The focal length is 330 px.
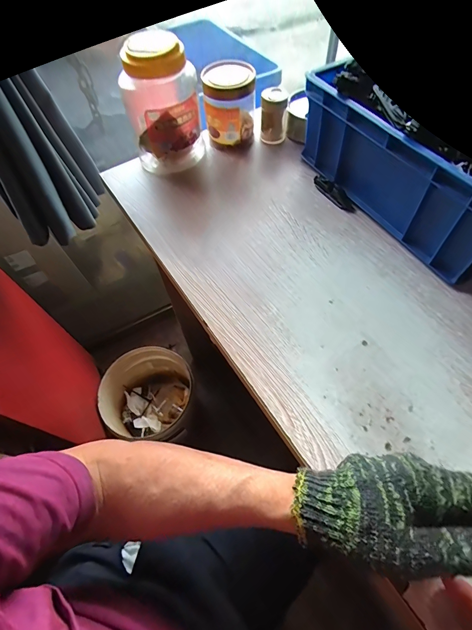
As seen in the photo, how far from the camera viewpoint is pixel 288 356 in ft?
1.249

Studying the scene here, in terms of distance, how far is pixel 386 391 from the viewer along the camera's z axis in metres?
0.352

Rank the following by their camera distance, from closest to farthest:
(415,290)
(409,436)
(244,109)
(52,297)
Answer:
(409,436), (415,290), (244,109), (52,297)

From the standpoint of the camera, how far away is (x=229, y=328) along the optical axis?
0.401 metres

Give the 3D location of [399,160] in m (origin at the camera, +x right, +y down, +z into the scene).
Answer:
(0.196, -0.184, 0.391)

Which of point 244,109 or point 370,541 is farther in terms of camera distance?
point 244,109

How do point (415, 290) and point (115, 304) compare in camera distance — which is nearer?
point (415, 290)

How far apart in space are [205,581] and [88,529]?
165 mm

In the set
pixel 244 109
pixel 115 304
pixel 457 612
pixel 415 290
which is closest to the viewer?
pixel 457 612

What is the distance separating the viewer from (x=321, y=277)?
43.3 cm

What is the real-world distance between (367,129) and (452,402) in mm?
332

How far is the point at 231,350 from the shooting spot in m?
0.384

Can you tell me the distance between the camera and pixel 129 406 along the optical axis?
99.1cm

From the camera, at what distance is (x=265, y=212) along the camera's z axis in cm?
49.8

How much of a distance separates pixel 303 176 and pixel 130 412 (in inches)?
32.27

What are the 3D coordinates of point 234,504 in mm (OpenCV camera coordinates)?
(-1, 158, 272)

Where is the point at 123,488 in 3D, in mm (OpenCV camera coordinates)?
(-101, 157, 295)

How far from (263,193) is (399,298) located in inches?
10.32

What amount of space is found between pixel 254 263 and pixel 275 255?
3.2 cm

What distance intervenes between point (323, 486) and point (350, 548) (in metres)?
0.042

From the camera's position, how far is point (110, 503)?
29.3cm

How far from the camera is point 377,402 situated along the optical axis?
13.64 inches

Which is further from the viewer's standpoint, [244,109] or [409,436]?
[244,109]
